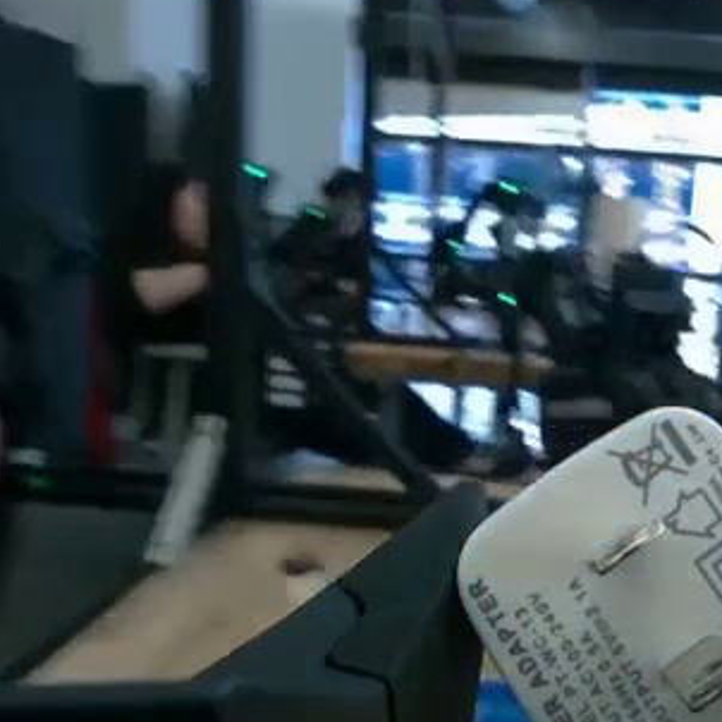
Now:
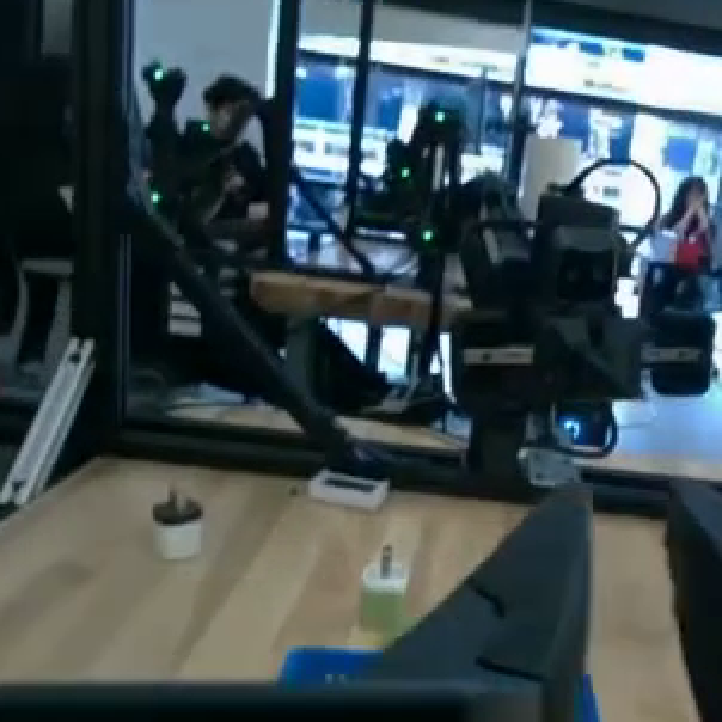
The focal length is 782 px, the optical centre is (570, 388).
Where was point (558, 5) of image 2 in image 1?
[617, 68]
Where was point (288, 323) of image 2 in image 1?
[378, 389]
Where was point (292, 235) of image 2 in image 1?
[376, 305]
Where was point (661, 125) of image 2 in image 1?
out of view
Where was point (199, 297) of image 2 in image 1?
[313, 373]
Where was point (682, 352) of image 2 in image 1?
out of view
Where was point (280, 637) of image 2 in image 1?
hidden
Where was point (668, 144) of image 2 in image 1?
out of view
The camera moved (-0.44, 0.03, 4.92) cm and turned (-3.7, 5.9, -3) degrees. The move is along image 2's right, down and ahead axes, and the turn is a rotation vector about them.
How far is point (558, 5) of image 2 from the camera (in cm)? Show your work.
Match in image 1: (617, 68)
Lens distortion: small
With the camera's turn undone = (617, 68) rotated by (3.7, -5.9, 3) degrees = (555, 9)
Disparity in y = 9 - 5 = 4 px, too small to triangulate
Estimated depth ≈ 404.0 cm
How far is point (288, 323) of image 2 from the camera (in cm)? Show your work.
Match in image 1: (378, 389)
Lens distortion: small
With the camera's turn undone = (378, 389) rotated by (3.7, -5.9, 3) degrees = (291, 325)
Disparity in x = 291 - 288 = 3 px, too small to triangulate
Estimated depth ≈ 174.4 cm
